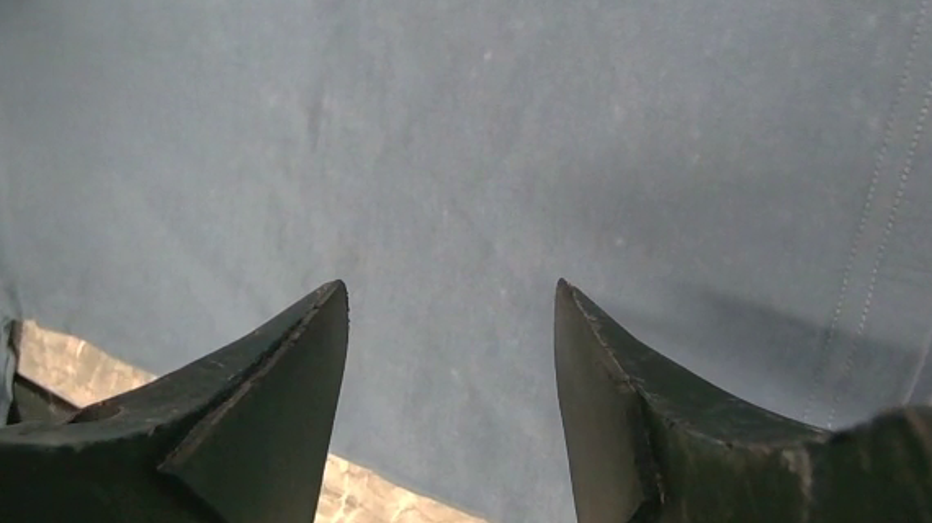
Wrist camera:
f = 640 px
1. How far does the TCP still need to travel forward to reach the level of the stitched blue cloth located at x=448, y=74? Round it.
The stitched blue cloth located at x=448, y=74 is 9 cm ahead.
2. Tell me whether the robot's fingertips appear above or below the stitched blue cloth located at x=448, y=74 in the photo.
The robot's fingertips appear below the stitched blue cloth located at x=448, y=74 in the photo.
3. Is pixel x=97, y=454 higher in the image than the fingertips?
No.
